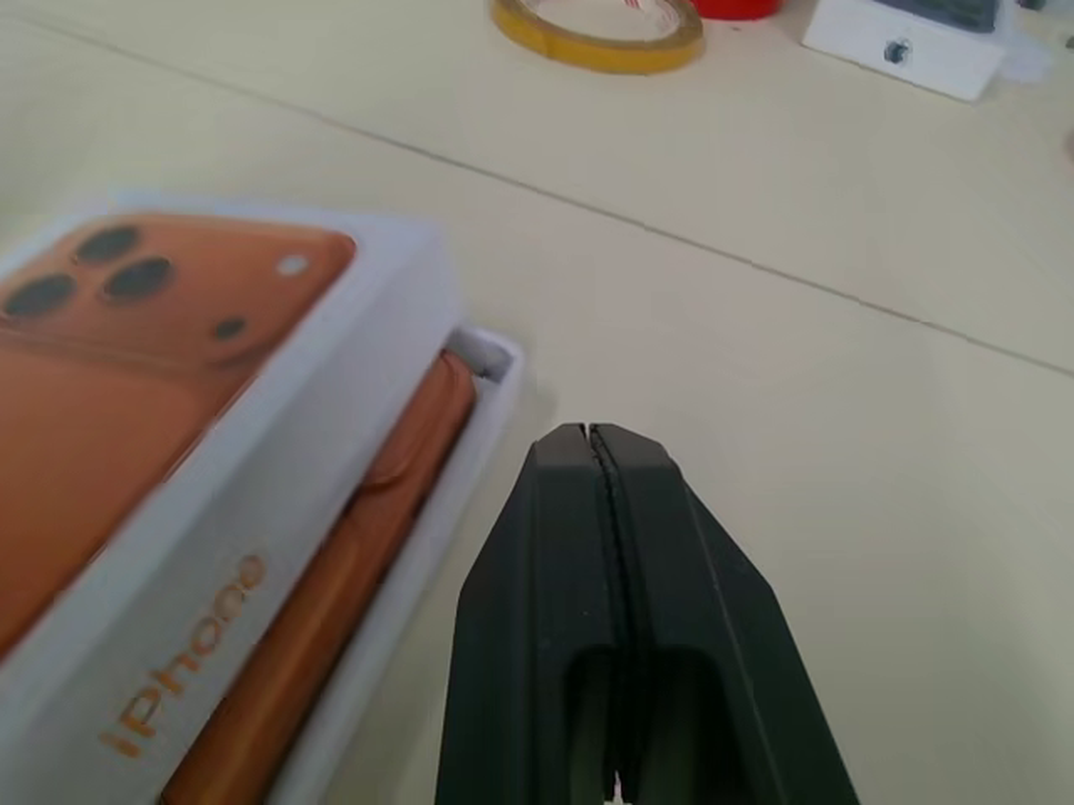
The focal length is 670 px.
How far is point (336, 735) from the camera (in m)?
0.111
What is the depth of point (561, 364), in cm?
18.4
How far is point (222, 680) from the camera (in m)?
0.099
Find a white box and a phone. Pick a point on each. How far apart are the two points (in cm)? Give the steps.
White box: at (438, 490), depth ≈ 14.4 cm
Phone: at (346, 604), depth ≈ 11.6 cm
Gap in the image plane ≈ 2.0 cm
Depth gap = 14.4 − 11.6 = 2.8 cm
Distance = √(gap in the image plane² + depth gap²) = √(2.0² + 2.8²) = 3.4 cm
